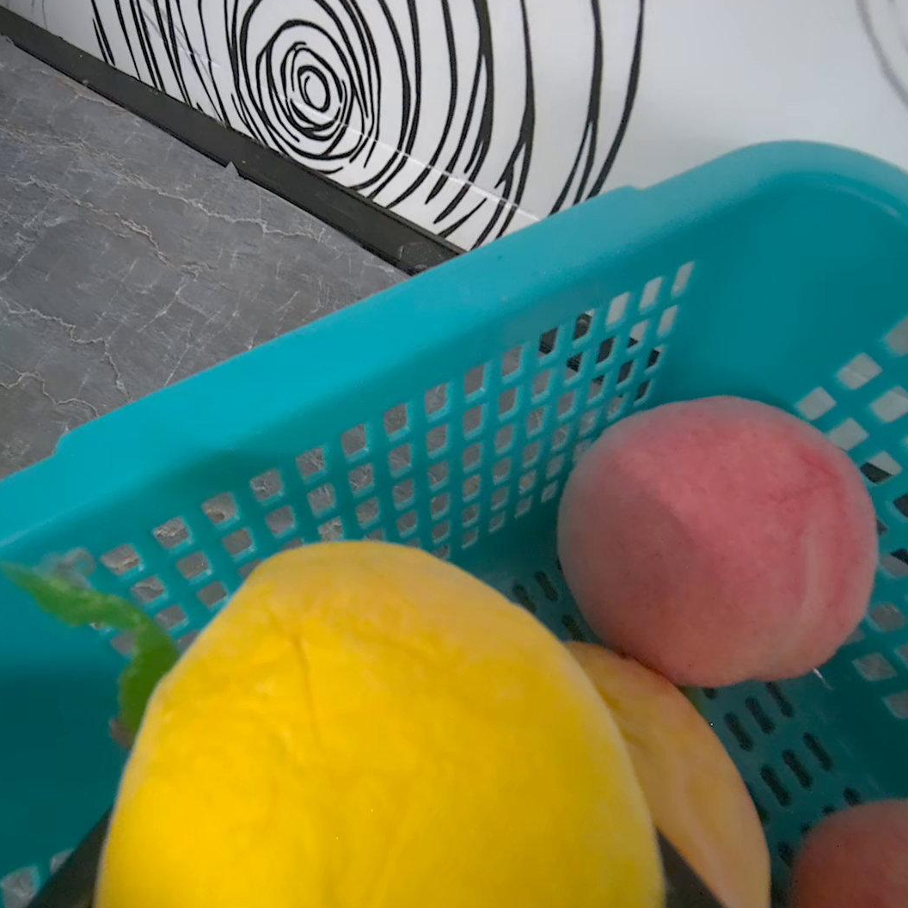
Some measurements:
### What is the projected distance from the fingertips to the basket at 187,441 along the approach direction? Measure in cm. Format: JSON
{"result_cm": 3.2}

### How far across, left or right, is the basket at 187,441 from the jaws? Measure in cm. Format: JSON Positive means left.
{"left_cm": 3.5}

